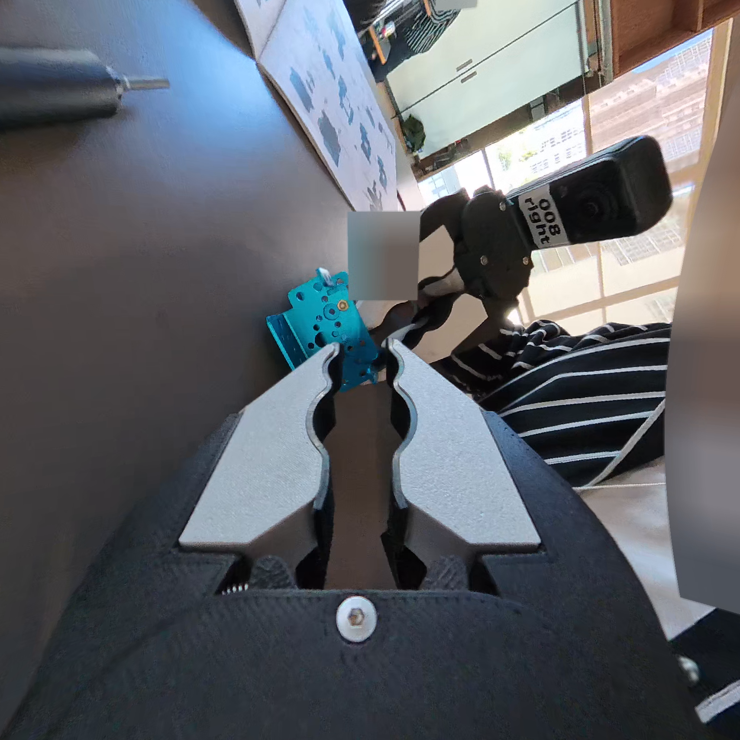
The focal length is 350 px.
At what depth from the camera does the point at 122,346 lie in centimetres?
10.6

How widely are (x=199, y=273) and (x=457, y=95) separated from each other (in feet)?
11.346

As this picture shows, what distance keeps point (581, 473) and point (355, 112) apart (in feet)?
1.366

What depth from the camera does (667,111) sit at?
2.702 meters

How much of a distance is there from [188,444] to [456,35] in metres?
3.392

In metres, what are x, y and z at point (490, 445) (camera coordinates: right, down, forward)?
(0.029, 0.018, 0.084)

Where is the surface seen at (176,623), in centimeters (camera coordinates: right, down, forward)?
(-2.8, 3.6, 4.9)

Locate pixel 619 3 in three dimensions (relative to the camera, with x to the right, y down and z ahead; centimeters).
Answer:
(154.0, -225.4, 220.3)

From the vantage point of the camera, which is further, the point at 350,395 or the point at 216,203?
the point at 350,395

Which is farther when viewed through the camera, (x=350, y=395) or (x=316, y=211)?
(x=316, y=211)

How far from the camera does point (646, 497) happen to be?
246 mm

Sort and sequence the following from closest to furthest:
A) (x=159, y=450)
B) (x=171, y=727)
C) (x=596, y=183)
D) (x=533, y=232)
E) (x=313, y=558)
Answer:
(x=171, y=727) < (x=159, y=450) < (x=313, y=558) < (x=596, y=183) < (x=533, y=232)

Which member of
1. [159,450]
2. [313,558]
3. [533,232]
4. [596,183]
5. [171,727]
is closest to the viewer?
[171,727]

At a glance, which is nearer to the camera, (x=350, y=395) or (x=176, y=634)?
(x=176, y=634)

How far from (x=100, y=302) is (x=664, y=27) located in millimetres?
3600

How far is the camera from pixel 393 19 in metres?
2.868

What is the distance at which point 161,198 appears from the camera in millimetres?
132

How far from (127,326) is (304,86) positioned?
25.9cm

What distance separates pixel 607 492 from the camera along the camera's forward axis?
0.260m

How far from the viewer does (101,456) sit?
0.307ft

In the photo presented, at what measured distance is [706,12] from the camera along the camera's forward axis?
6.932 feet

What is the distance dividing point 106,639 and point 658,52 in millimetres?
3370

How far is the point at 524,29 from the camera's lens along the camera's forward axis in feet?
7.367
